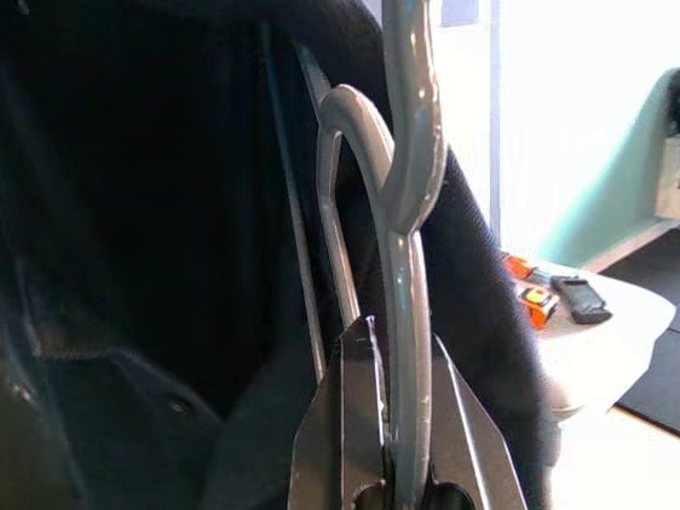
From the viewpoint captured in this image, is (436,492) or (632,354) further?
(632,354)

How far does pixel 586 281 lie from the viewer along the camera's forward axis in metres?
1.13

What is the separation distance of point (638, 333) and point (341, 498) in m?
1.15

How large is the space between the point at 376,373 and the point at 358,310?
0.04 m

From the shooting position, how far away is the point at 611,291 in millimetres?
1128

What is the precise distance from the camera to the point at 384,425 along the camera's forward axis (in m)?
0.07

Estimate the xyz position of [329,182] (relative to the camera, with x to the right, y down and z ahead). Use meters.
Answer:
(-0.002, -0.017, 0.113)

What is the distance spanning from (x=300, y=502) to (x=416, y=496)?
16mm

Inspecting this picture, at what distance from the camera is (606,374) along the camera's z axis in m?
0.94

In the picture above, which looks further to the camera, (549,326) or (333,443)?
(549,326)

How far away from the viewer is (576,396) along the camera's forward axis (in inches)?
35.53

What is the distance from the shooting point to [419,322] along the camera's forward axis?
0.209ft

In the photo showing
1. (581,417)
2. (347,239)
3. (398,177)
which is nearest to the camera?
(398,177)

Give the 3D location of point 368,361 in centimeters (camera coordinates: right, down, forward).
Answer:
(0.5, 1.8, 8.3)

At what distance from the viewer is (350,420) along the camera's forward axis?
2.83 inches

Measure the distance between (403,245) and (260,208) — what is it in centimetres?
11.5

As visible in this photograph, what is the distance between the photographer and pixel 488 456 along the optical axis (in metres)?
0.07

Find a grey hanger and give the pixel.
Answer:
[409, 158]
